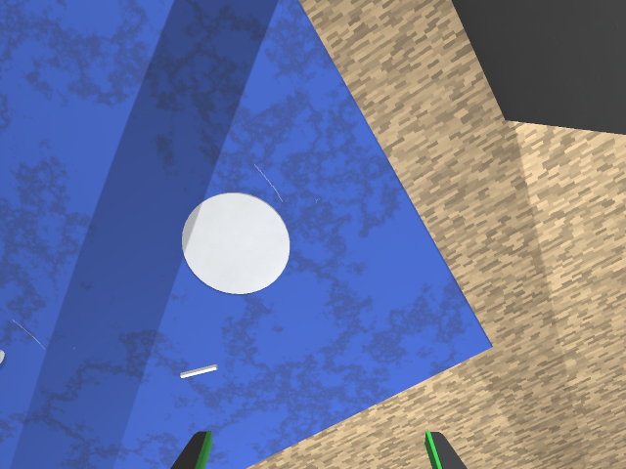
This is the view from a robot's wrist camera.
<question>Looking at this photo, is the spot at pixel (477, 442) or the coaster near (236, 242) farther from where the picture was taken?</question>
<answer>The spot at pixel (477, 442).</answer>
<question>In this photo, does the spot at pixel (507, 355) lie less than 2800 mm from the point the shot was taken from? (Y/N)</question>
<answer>Y.</answer>
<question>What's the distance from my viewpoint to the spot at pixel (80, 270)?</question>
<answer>Approximately 36.8 cm.</answer>
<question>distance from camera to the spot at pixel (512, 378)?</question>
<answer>Approximately 126.5 cm.</answer>
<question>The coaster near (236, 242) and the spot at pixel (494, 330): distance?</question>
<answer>Approximately 109.0 cm.</answer>
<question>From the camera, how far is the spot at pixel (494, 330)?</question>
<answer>Approximately 120.7 cm.</answer>
